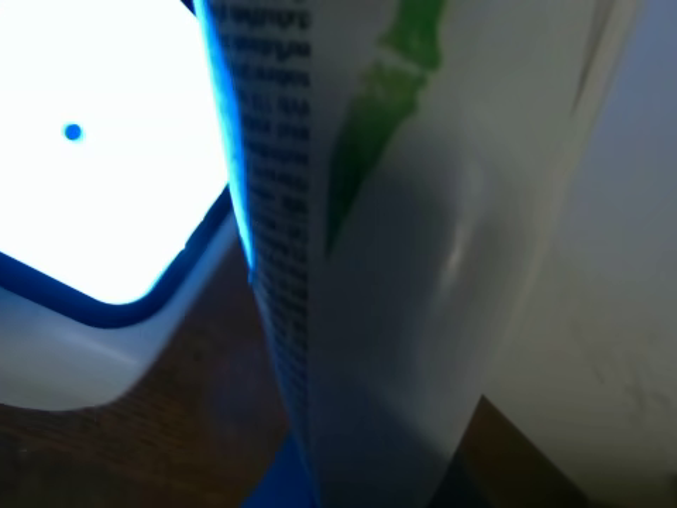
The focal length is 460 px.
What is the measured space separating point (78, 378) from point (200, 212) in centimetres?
5.4

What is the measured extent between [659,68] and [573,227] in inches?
3.38

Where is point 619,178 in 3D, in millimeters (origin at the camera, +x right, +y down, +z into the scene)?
(114, -31, 179)

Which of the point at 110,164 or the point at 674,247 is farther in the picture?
the point at 674,247

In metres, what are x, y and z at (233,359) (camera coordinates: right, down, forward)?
(-0.050, 0.051, 0.224)

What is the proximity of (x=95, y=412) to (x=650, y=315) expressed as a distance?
0.278 metres

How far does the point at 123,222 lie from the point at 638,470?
1.871ft

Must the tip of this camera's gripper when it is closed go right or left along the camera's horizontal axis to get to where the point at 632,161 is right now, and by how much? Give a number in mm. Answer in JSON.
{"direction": "right", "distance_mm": 110}

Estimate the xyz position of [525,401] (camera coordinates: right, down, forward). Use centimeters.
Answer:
(16.6, 13.1, 39.8)

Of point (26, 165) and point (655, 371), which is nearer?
point (26, 165)

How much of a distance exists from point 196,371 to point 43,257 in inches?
4.51

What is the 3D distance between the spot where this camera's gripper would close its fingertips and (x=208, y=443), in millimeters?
142

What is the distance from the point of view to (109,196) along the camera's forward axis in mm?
117

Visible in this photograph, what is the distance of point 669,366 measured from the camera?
0.286 metres

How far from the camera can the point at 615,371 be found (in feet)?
1.024

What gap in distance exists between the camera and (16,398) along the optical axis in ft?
0.416

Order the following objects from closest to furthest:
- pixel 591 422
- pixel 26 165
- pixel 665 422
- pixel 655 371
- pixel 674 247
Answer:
pixel 26 165, pixel 674 247, pixel 655 371, pixel 665 422, pixel 591 422

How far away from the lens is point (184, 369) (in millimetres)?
206

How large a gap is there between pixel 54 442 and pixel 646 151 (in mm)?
241

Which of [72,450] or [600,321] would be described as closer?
[72,450]

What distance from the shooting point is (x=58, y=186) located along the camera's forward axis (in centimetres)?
11.0

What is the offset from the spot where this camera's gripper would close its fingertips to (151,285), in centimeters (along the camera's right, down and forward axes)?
(-5.5, -2.6, 3.2)

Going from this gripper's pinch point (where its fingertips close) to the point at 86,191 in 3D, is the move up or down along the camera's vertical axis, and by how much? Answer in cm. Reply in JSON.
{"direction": "up", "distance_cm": 5.0}

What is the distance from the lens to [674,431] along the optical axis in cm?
36.6

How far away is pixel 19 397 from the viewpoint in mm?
126

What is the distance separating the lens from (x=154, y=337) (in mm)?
131

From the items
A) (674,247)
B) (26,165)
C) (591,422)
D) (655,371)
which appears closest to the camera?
(26,165)
